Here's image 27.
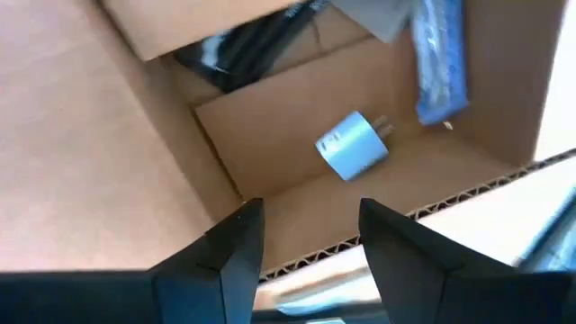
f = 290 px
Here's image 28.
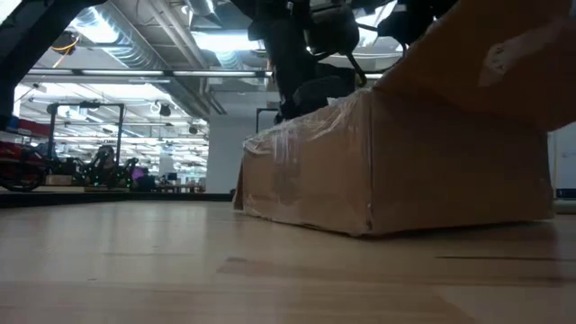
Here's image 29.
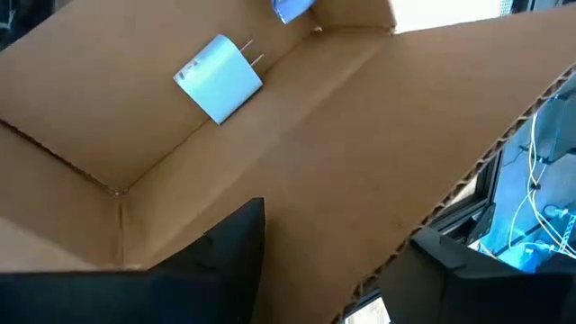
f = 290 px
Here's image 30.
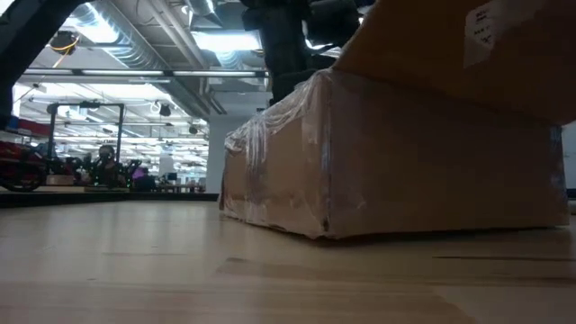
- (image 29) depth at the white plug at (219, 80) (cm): 19.4
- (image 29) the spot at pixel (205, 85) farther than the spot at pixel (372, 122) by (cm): 7.4
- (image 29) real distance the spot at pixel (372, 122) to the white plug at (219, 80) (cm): 11.6
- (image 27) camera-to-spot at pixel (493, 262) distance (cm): 6.2
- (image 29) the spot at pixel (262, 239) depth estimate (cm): 9.5
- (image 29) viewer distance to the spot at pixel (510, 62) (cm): 10.0
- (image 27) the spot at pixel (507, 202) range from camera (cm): 35.8
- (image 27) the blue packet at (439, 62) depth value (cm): 21.2
